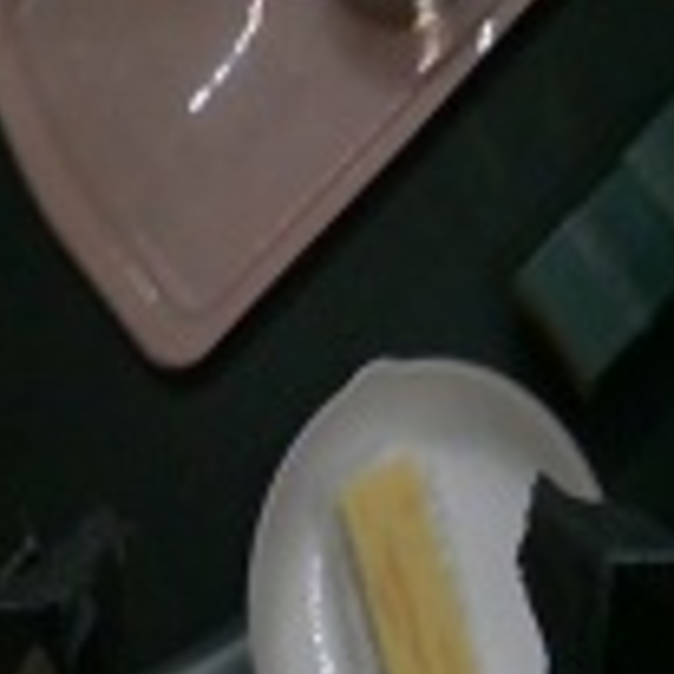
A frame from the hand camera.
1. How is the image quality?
The image is dim, blurry and low in resolution.
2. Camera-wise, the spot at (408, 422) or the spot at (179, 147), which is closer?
the spot at (408, 422)
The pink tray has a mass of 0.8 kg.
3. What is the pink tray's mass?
The pink tray's mass is 0.8 kg.
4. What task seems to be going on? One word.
Manipulation
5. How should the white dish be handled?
Keep it level and grip gently.
